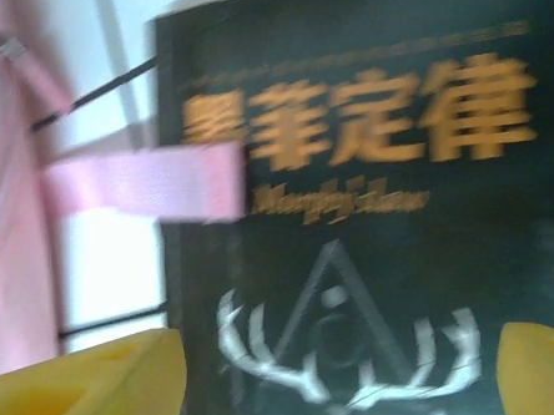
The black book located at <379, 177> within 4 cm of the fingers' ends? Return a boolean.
False
